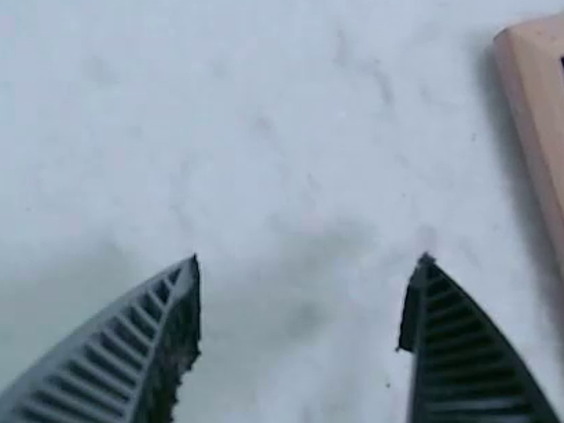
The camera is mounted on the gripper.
> At what distance from the camera does the spot at pixel (x=241, y=306) appear? In centimeters, please.
14.9 centimetres
> The spot at pixel (x=424, y=7) — depth? In centimeters, please.
15.5 centimetres
> Quick one: depth of the spot at pixel (x=103, y=298)? In centimeters, please.
14.9 centimetres
> For this image, determine the depth of the spot at pixel (x=306, y=8). In centimeters, please.
15.5 centimetres
> Tell me the distance from the camera to the spot at pixel (x=387, y=263). In centimeters, please.
15.0 centimetres
> How far back from the lens is the spot at pixel (x=197, y=208)? In centimeters, please.
15.1 centimetres
